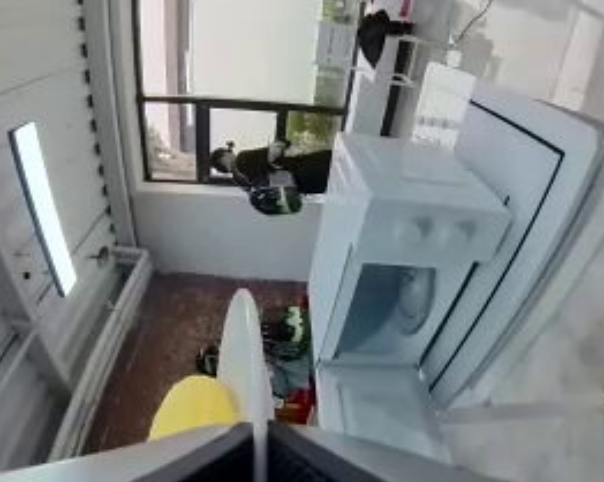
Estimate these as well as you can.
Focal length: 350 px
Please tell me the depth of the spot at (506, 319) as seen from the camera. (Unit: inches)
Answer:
It's about 21.0 inches away.
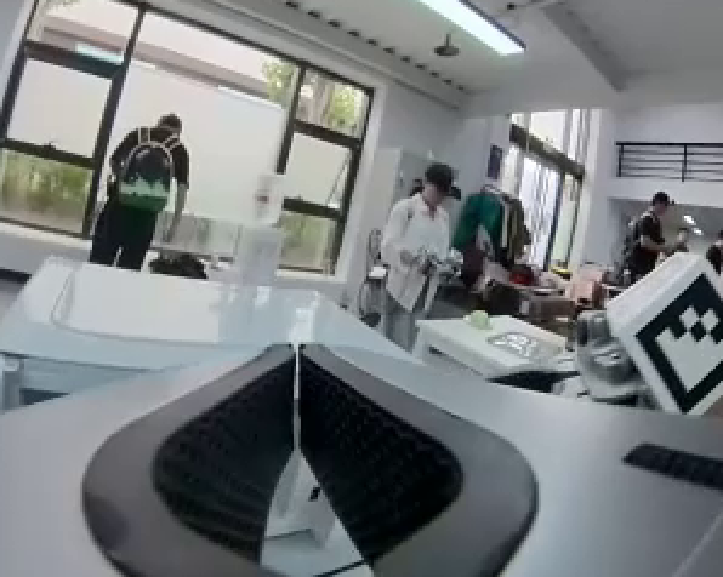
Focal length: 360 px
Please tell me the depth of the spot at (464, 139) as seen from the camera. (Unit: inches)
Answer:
It's about 172.9 inches away.
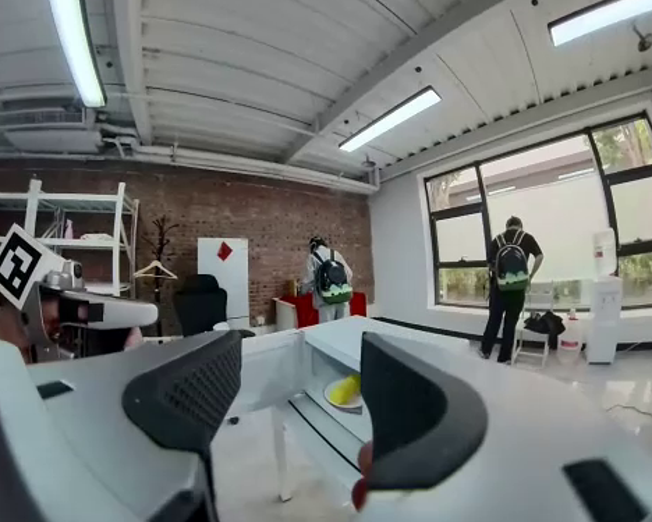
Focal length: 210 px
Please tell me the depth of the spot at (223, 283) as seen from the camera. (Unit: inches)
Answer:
It's about 79.2 inches away.
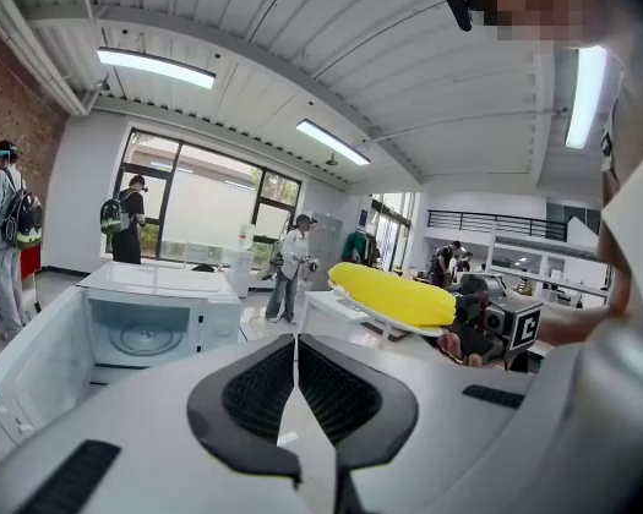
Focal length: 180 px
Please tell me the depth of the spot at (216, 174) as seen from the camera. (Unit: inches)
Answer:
It's about 114.4 inches away.
